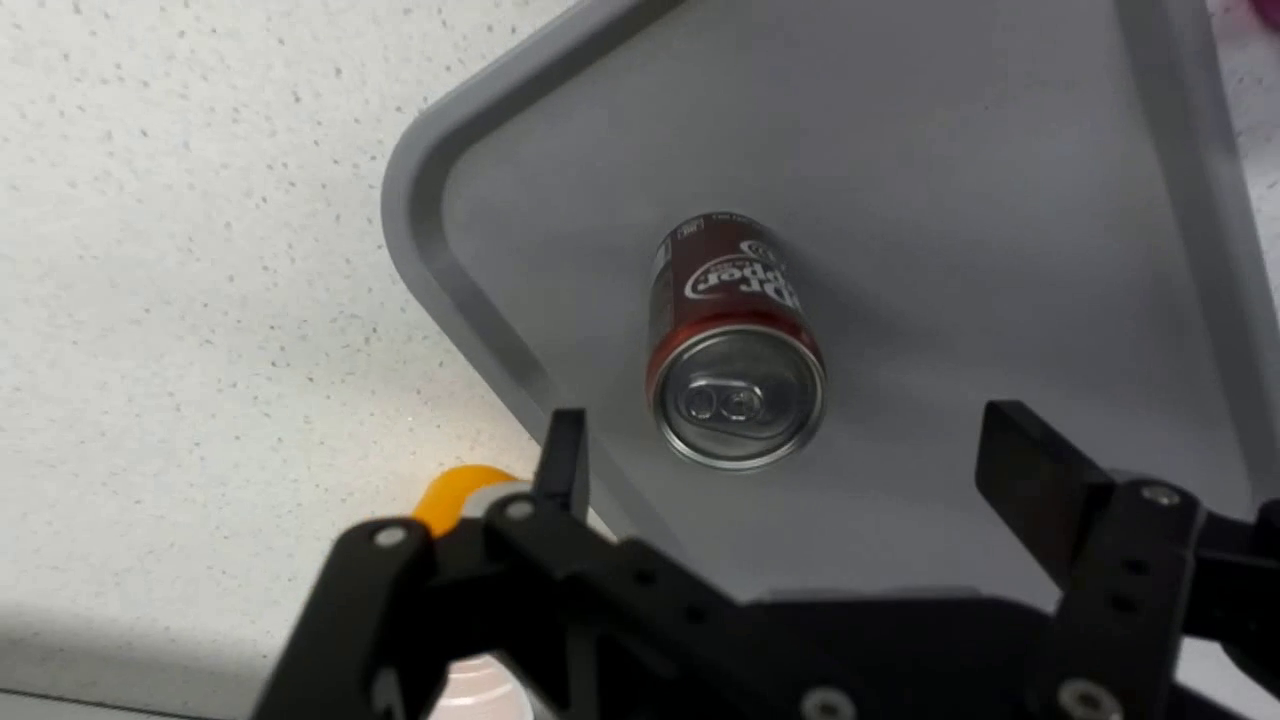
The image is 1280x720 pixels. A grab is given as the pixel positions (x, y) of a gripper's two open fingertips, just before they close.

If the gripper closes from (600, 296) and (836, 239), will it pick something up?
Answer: No

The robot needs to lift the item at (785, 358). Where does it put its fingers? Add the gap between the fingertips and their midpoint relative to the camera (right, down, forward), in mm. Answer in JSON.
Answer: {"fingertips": [[618, 374], [845, 336]], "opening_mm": 77, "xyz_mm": [29, -2, 248]}

